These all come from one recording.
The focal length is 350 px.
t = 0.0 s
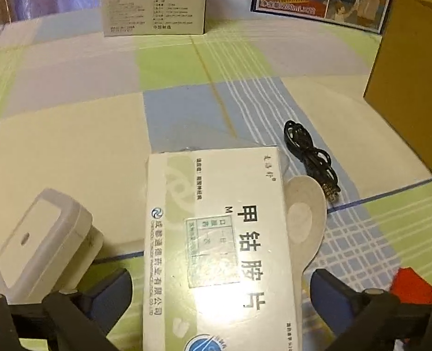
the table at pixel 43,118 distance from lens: 28.6cm
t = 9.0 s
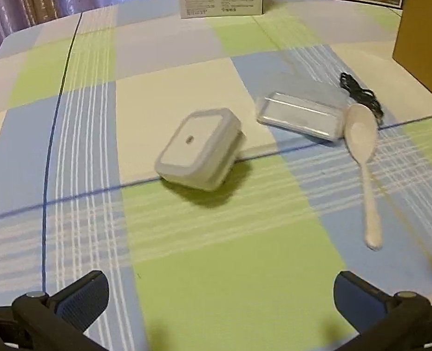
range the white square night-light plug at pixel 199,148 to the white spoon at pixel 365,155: 15.8cm
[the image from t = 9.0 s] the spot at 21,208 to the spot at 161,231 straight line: 13.3cm
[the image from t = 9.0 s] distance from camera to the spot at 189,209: 26.9cm
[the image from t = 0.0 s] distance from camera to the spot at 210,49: 39.2cm
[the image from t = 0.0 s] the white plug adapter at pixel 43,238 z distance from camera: 15.1cm
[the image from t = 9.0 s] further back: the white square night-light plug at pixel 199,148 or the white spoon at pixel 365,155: The white spoon
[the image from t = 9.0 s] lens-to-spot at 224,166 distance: 25.4cm
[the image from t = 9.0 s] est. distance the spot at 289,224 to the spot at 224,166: 6.6cm
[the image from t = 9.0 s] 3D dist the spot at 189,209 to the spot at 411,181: 20.2cm
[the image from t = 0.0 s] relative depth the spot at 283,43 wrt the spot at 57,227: 27.2cm
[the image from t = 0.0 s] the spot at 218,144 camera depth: 27.7cm
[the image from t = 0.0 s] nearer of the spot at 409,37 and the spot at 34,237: The spot at 34,237
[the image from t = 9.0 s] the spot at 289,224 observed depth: 25.7cm
